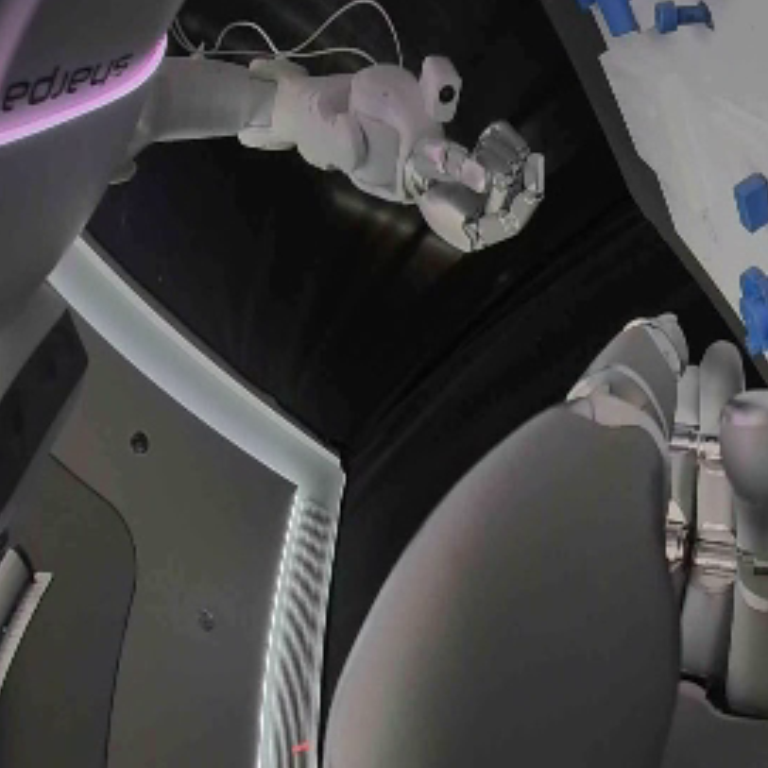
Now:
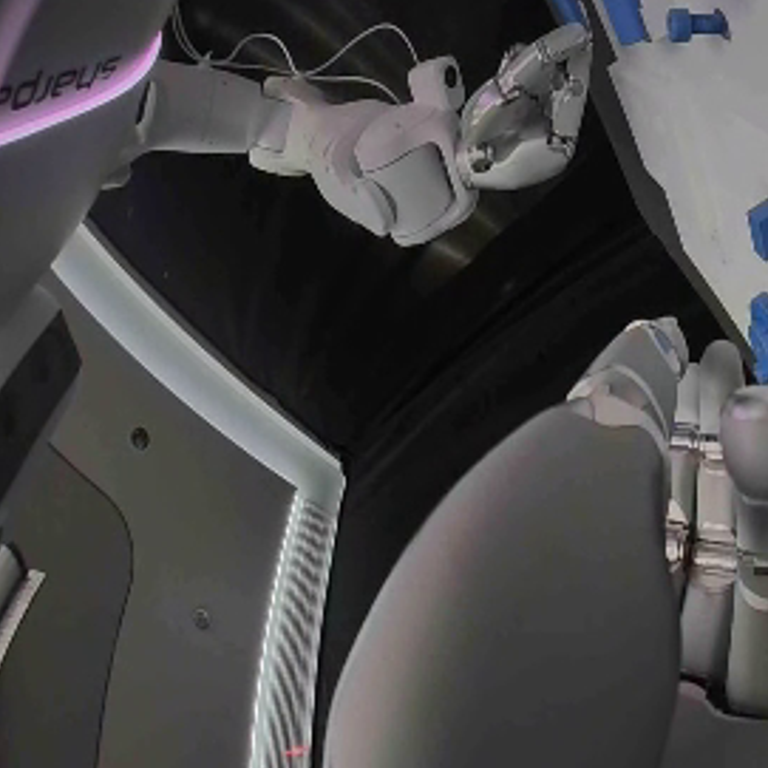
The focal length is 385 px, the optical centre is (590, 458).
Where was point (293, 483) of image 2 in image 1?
[292, 481]
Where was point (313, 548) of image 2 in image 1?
[314, 548]
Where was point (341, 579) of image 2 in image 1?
[343, 577]
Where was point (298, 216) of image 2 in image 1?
[292, 215]
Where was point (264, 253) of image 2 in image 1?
[260, 254]
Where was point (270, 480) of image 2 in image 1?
[270, 479]
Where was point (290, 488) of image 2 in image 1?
[290, 487]
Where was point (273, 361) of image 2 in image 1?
[270, 361]
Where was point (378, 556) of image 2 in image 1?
[380, 550]
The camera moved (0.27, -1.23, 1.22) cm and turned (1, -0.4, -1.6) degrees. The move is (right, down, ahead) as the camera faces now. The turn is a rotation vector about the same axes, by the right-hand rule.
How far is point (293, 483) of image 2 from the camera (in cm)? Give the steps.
In image 1: (292, 481)
Lens distortion: too large to triangulate
Depth by eye ≈ 117.4 cm
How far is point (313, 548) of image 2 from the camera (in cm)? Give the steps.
In image 1: (314, 548)
Lens distortion: too large to triangulate
Depth by eye ≈ 112.6 cm
